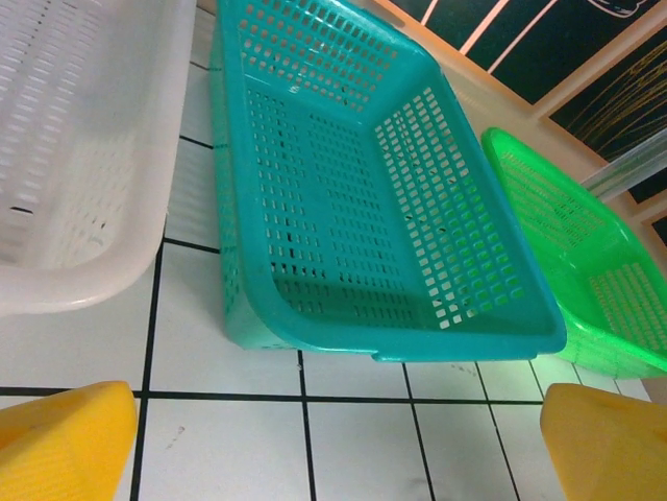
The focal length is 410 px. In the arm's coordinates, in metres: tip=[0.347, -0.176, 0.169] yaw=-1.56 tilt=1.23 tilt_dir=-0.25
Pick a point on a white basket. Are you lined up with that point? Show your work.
White basket: at (94, 70)
Spot straight below the gripper: (141, 497)
Gap right in the picture ~ -0.112 m
Gap up in the picture ~ 0.257 m
Picture right, in the arm's axes = (cos(yaw), sin(yaw)) = (cos(-1.56), sin(-1.56)) = (0.011, -1.000)
Picture up, in the arm's axes = (-sin(yaw), cos(yaw)) = (1.000, 0.011)
Move = gap right * picture right + gap up * picture up = -0.112 * (0.011, -1.000) + 0.257 * (1.000, 0.011) = (0.256, 0.115) m
Goal = tip + move = (0.347, -0.176) + (0.256, 0.115) = (0.603, -0.061) m
Distance to move = sqrt(0.256**2 + 0.115**2) = 0.281 m
Lined up (within 0.02 m)? 0.281 >= 0.02, so no
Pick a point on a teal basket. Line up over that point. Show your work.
Teal basket: at (371, 235)
Spot straight below the gripper: (141, 497)
Gap right in the picture ~ 0.148 m
Gap up in the picture ~ 0.233 m
Picture right, in the arm's axes = (cos(yaw), sin(yaw)) = (cos(-1.56), sin(-1.56)) = (0.011, -1.000)
Picture up, in the arm's axes = (-sin(yaw), cos(yaw)) = (1.000, 0.011)
Move = gap right * picture right + gap up * picture up = 0.148 * (0.011, -1.000) + 0.233 * (1.000, 0.011) = (0.235, -0.145) m
Goal = tip + move = (0.347, -0.176) + (0.235, -0.145) = (0.582, -0.321) m
Distance to move = sqrt(0.235**2 + (-0.145)**2) = 0.276 m
Lined up before the move (within 0.02 m)? 0.276 >= 0.02, so no
